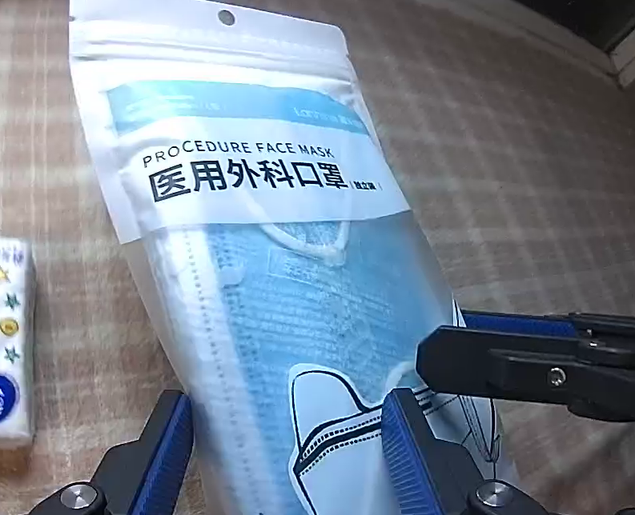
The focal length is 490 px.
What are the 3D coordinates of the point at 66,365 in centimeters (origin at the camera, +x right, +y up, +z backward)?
(-9.8, -4.2, -17.2)

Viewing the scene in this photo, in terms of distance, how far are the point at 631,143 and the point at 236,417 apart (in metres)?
0.72

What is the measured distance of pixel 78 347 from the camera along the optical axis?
0.584 ft

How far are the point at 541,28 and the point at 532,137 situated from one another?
0.999 ft

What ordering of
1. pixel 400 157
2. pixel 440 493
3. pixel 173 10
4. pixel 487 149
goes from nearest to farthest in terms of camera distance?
pixel 440 493 → pixel 173 10 → pixel 400 157 → pixel 487 149

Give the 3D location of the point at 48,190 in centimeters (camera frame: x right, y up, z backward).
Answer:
(-12.3, 3.2, -20.1)

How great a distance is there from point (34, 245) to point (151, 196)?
9.4 cm

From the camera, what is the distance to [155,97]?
14.7cm

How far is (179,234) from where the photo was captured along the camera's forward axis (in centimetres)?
12.8

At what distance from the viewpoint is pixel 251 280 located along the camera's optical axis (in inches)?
5.08

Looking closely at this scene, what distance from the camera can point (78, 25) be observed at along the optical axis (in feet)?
0.49

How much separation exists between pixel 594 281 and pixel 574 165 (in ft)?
0.47

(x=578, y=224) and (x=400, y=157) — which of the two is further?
(x=578, y=224)

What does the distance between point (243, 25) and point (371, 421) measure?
156 millimetres

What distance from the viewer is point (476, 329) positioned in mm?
128

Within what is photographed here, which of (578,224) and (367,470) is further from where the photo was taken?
(578,224)

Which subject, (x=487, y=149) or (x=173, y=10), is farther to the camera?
(x=487, y=149)

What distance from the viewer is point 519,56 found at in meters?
0.53

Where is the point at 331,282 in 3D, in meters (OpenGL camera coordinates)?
(0.004, -0.007, -0.142)

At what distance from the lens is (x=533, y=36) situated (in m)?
0.60

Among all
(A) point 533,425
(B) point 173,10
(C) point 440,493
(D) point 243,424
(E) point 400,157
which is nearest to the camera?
(C) point 440,493

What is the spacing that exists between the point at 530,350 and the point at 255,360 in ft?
0.23

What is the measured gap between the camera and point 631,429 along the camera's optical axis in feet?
1.02
